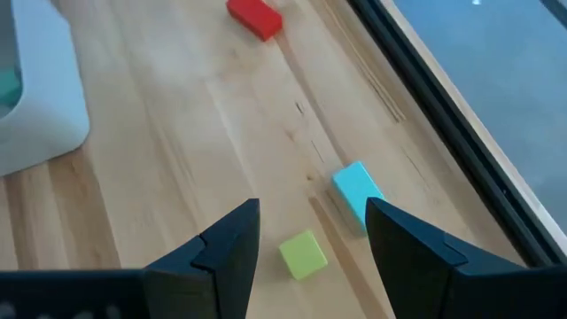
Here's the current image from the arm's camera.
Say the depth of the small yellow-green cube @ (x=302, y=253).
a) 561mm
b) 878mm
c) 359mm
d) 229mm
d
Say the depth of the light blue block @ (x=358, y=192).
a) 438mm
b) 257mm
b
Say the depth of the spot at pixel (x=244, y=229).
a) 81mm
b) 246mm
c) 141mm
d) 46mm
a
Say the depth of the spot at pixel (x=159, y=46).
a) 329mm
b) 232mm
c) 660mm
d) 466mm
a
